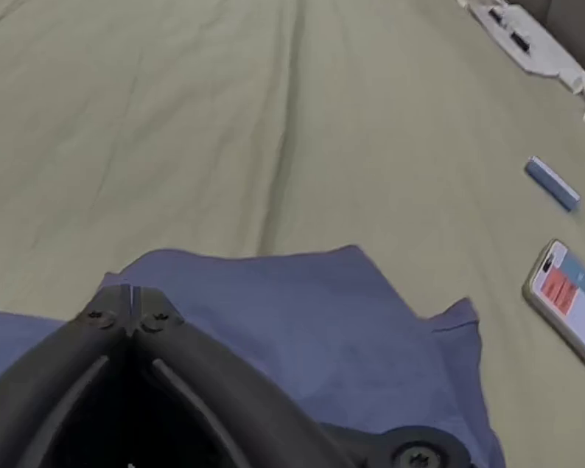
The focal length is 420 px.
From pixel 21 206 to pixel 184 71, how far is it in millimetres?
206

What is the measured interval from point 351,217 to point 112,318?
0.226 metres

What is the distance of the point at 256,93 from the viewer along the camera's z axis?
0.363 m

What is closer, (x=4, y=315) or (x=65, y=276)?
(x=4, y=315)

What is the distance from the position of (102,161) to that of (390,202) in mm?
214

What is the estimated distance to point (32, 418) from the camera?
0.193ft

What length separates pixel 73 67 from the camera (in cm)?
33.2

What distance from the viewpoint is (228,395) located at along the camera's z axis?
75mm

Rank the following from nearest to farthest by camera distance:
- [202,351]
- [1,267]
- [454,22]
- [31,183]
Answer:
[202,351], [1,267], [31,183], [454,22]

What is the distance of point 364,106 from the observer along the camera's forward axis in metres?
0.387

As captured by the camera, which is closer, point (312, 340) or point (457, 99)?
point (312, 340)

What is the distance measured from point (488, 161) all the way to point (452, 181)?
0.063 meters

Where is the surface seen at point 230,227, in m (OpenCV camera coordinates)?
(-0.039, -0.004, 0.269)

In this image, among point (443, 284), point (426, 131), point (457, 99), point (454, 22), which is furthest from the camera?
point (454, 22)

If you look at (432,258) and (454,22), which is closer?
(432,258)

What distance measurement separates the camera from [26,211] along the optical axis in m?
0.230

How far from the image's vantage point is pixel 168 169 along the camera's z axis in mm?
285

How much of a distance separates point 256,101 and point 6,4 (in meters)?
0.371

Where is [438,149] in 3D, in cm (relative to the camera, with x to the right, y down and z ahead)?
(13.4, -6.7, 37.3)

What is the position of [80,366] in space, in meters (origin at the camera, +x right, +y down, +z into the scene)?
(-0.038, 0.028, 0.074)

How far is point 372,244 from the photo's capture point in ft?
0.951

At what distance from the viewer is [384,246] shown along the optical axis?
0.291 metres

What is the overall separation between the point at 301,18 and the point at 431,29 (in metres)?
0.202
